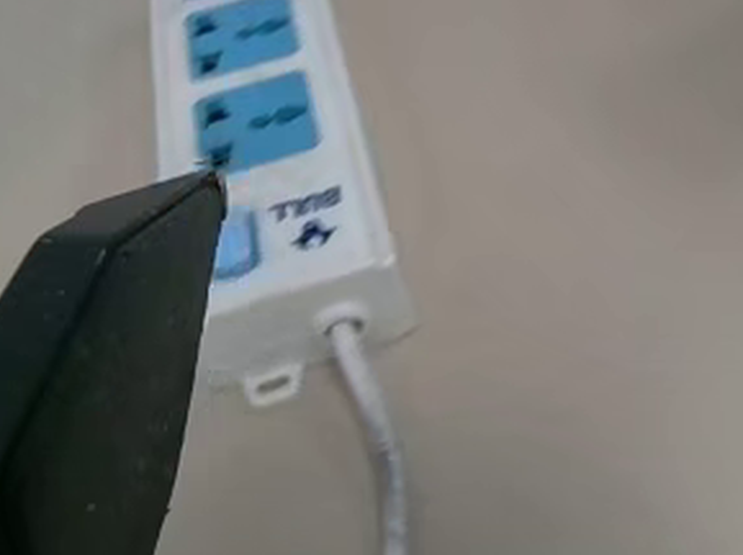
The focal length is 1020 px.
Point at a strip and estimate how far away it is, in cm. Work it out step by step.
Location: (260, 106)
Edge pixels: (161, 168), (360, 116)
Apparent size = sqrt((360 - 161)**2 + (168 - 116)**2) = 206 px
Actual size ~ 5.7 cm
Distance = focal length * actual size / apparent size = 1020 * 5.7 / 206 = 28.2 cm
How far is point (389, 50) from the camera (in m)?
0.350
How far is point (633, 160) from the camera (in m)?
0.301
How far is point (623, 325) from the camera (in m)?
0.263
